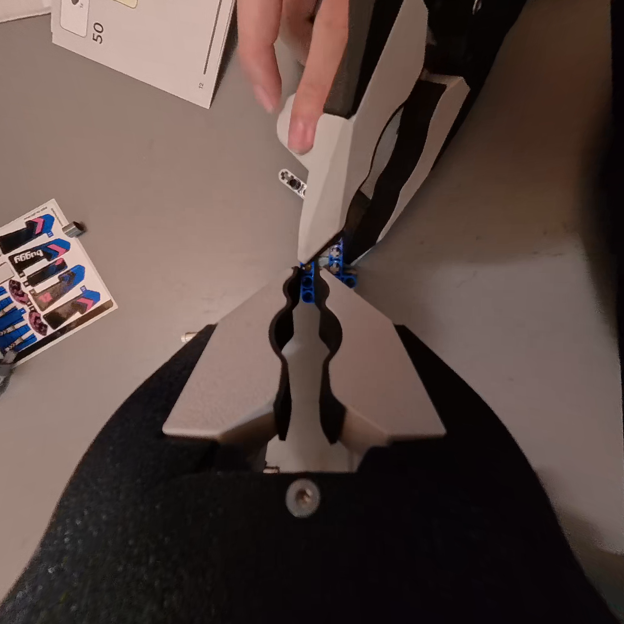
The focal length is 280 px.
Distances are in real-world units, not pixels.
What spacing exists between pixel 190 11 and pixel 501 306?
0.849ft

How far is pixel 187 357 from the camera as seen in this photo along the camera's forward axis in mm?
83

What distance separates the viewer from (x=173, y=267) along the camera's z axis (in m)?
0.179

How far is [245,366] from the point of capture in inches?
3.20

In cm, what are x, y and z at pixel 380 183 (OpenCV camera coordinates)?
(3.6, -6.9, 15.1)

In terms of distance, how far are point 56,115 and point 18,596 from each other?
239 millimetres

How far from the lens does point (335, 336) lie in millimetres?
97

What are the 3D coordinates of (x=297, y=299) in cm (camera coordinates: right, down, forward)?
(-0.7, -0.6, 12.9)

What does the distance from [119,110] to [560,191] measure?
0.930ft

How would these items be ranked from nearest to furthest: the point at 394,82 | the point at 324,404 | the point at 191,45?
the point at 324,404 < the point at 394,82 < the point at 191,45

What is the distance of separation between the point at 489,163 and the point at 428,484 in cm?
20.0

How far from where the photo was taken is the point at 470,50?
0.391 feet

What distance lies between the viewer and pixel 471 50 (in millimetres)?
119

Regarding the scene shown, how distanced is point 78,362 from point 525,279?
0.959ft

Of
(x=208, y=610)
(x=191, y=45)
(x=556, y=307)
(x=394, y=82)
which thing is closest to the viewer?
(x=208, y=610)

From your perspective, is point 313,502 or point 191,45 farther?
point 191,45

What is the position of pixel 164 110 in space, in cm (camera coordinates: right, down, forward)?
(-9.3, -12.6, 17.2)

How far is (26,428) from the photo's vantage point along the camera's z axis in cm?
18.2

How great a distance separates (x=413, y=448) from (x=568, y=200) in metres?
0.211

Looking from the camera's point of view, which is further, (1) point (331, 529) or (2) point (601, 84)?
(2) point (601, 84)

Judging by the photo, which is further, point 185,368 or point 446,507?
point 185,368

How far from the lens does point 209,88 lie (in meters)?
0.169

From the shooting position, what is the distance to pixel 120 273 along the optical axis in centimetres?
17.8
